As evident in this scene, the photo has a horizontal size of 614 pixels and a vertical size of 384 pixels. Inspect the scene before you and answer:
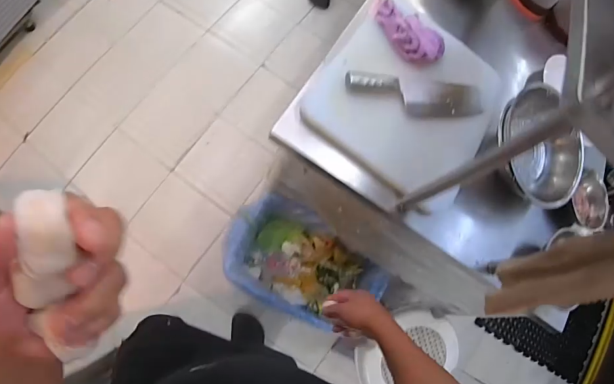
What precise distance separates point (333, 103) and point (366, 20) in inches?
8.74

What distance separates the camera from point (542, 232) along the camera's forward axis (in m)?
0.772

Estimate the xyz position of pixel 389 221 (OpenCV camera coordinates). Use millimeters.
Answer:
(166, 60, 799)

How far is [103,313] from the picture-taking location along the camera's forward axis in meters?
0.216

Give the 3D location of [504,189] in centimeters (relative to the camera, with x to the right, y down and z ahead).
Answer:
(42.1, 0.8, 78.5)

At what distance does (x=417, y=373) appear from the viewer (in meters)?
0.493

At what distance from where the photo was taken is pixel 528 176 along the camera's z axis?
2.562 ft

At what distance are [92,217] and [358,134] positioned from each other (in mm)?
581

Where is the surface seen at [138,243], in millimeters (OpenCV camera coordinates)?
(-599, 199, 1362)

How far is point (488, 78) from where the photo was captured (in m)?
0.881

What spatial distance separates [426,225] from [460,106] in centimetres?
25.8

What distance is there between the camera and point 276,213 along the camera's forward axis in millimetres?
1145

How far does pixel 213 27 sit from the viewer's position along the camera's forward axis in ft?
5.452

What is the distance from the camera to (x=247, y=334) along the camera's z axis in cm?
130.9

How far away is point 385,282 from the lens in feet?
3.667
